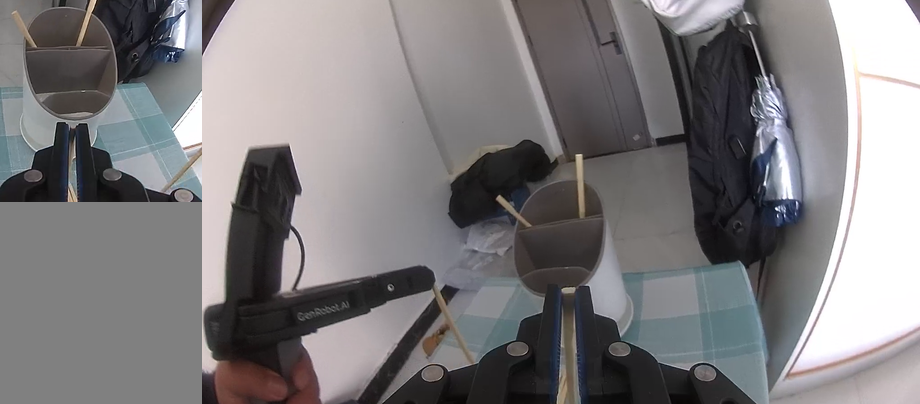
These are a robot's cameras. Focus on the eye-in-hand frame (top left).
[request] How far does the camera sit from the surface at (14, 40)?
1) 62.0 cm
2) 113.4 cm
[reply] 2
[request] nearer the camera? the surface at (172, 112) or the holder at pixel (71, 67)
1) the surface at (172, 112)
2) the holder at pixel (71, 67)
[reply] 2
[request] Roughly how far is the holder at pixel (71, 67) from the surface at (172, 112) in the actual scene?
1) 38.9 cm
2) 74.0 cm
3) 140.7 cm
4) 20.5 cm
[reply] 1
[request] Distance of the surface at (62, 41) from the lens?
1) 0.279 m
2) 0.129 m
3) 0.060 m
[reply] 1
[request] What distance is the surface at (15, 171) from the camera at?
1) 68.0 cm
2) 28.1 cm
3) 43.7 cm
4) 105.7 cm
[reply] 2
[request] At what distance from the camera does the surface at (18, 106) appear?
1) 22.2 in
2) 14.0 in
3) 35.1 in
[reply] 2
